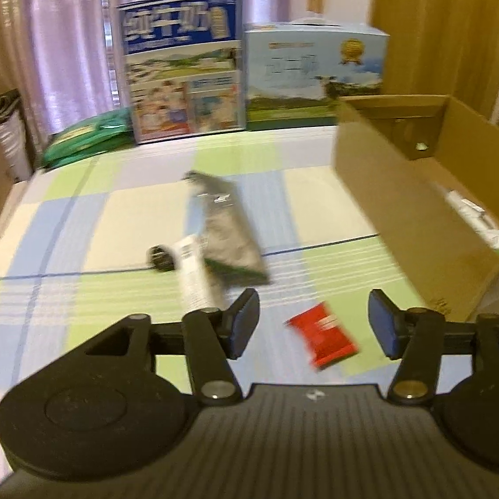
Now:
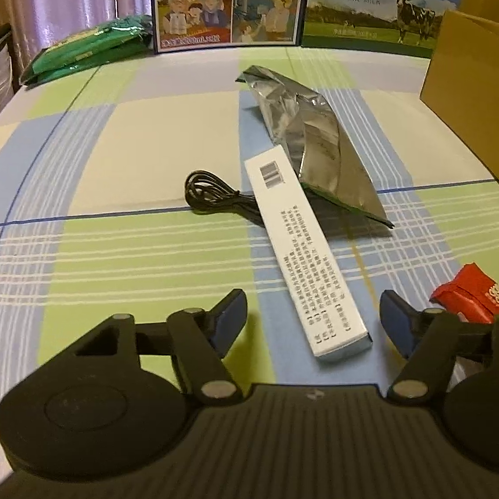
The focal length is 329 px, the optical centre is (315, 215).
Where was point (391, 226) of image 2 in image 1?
[271, 278]
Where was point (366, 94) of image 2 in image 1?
[286, 173]
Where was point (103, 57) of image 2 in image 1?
[99, 148]
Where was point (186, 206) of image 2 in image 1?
[154, 267]
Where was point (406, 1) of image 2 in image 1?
[329, 80]
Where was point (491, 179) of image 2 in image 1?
[372, 235]
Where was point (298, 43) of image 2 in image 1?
[245, 128]
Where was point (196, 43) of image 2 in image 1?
[167, 135]
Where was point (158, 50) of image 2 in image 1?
[139, 142]
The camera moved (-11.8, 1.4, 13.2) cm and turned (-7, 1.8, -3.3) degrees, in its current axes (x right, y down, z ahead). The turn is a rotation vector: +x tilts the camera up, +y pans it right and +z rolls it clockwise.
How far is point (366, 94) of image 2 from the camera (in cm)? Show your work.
In image 1: (286, 173)
Lens distortion: too large to triangulate
Estimated depth ≈ 38.1 cm
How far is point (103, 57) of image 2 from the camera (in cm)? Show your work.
In image 1: (99, 148)
Lens distortion: too large to triangulate
Estimated depth ≈ 37.2 cm
